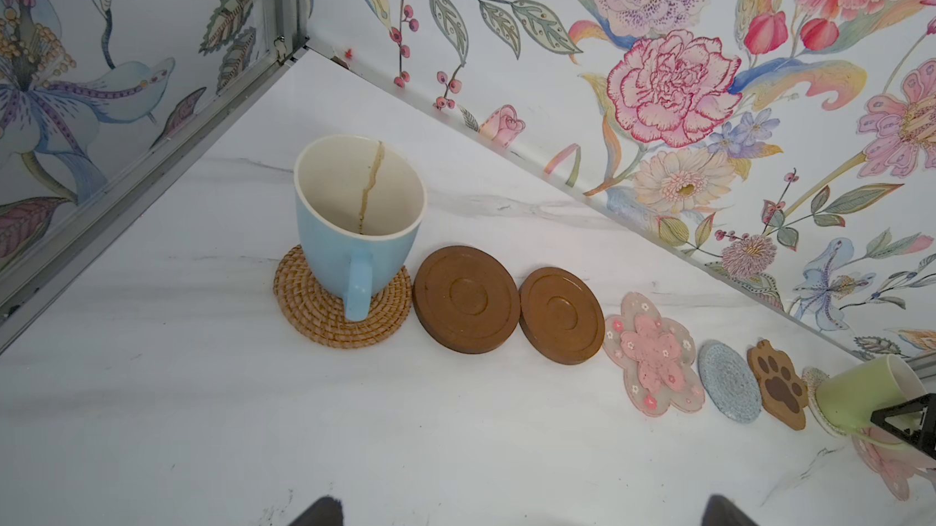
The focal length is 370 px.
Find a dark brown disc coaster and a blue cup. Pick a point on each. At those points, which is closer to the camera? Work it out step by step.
Dark brown disc coaster: pixel (467, 303), depth ~ 36.9 cm
Blue cup: pixel (359, 189), depth ~ 29.6 cm
Compare the depths: 29.6 < 36.9
Closer to the camera: blue cup
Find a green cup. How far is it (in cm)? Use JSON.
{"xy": [881, 384], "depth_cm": 49.7}
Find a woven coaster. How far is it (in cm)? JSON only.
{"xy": [311, 307], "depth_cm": 30.1}
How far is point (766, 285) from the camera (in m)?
0.682
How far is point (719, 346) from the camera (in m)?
0.526
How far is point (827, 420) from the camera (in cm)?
56.3
